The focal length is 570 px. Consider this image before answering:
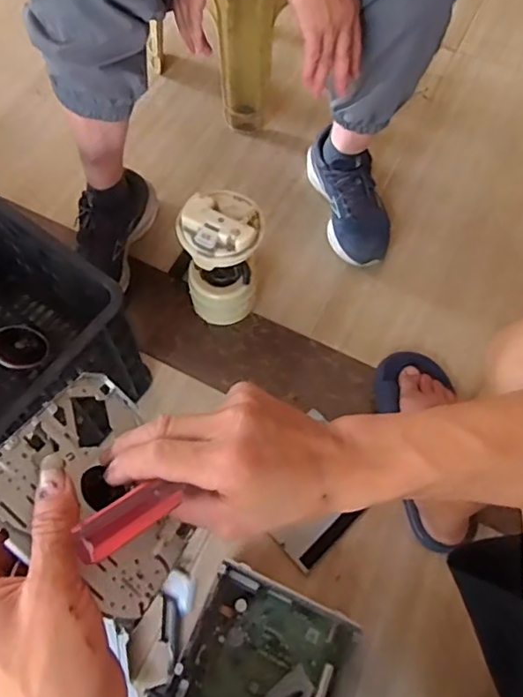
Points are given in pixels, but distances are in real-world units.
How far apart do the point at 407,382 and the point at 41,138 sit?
873 mm

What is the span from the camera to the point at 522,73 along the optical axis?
1.21 m

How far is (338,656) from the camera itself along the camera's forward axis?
0.75m

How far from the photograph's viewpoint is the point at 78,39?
1.960ft

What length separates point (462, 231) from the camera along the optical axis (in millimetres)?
1037

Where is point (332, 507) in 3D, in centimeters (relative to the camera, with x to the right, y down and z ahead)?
(4.2, 9.4, 35.5)

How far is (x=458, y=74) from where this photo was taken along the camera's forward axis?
3.946 ft

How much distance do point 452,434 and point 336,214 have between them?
26.72 inches

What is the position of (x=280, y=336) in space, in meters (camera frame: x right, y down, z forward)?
(0.030, -0.022, 0.948)

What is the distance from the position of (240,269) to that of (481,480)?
1.758 ft

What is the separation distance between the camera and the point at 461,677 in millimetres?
778

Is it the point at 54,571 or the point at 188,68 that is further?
the point at 188,68

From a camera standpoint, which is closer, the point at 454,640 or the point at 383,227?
the point at 454,640

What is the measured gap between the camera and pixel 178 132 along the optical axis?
3.854 feet

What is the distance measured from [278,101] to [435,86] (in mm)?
356

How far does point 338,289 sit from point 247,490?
0.71 meters

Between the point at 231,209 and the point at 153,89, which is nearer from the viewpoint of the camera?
the point at 231,209

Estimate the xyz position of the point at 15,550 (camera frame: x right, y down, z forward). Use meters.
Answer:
(-0.133, 0.108, 0.313)

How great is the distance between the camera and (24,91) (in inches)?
45.83

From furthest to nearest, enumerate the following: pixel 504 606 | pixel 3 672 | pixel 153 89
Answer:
pixel 153 89 → pixel 504 606 → pixel 3 672

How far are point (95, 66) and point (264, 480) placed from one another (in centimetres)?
54.1

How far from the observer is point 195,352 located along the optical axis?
0.94 meters

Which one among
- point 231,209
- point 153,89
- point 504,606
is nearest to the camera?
point 504,606
